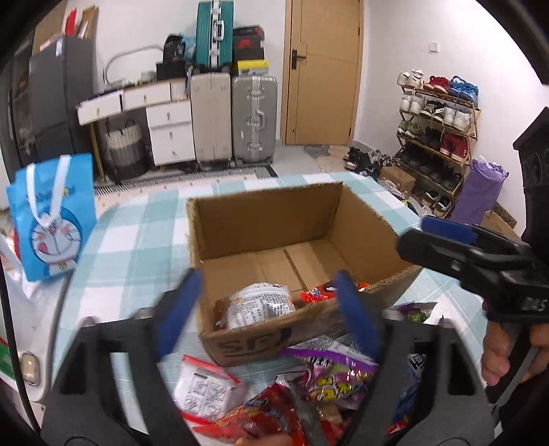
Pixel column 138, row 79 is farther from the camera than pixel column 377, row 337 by 1.47 m.
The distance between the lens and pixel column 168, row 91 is 1.56 m.
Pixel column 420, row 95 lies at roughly 1.43 m from the camera.
